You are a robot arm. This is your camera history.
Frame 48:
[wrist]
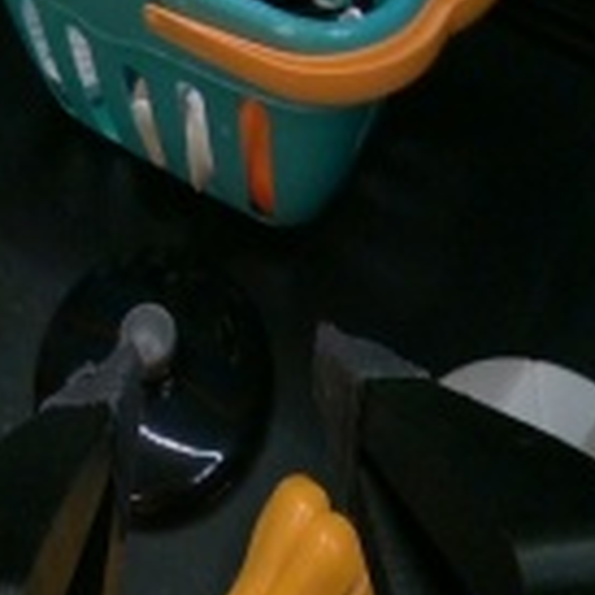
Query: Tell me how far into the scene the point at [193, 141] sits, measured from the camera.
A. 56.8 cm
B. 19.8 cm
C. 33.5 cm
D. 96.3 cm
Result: C.
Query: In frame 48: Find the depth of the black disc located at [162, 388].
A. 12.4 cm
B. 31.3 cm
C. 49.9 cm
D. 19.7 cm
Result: B.
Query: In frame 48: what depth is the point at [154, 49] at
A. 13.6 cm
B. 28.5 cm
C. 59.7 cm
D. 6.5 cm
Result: B.
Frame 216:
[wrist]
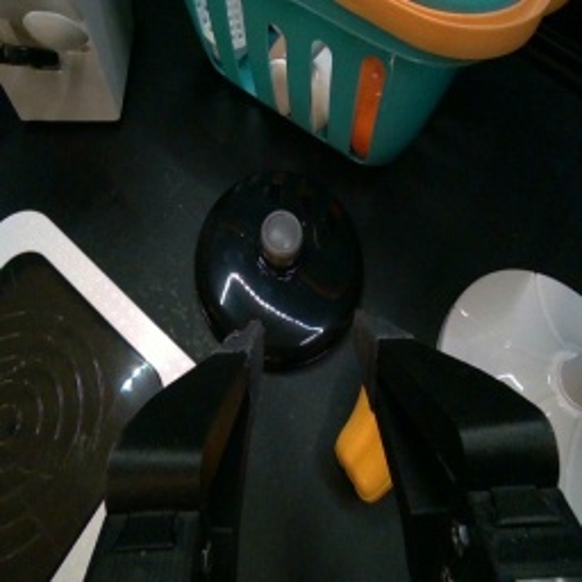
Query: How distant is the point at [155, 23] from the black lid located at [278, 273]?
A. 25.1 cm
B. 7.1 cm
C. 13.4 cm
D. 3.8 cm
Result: A.
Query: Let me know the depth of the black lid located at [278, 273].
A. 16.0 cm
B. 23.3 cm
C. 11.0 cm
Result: B.
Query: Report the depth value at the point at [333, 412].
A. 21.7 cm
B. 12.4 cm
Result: A.
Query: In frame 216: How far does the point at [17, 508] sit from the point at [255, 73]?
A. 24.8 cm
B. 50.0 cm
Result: A.
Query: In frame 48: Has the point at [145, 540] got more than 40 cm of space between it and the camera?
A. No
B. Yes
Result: A.
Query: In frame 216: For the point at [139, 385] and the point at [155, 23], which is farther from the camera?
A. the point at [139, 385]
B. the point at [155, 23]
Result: B.
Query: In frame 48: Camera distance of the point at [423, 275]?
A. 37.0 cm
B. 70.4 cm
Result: A.
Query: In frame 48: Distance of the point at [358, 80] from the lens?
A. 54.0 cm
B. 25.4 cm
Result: B.
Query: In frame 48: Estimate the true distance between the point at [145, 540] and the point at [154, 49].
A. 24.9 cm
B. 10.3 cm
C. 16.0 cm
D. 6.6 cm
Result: C.
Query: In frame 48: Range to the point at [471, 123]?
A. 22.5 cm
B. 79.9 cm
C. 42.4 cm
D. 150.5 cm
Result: C.
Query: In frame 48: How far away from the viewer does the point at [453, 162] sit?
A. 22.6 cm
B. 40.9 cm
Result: B.
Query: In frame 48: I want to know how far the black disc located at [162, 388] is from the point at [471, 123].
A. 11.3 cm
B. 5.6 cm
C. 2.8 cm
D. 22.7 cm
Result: D.
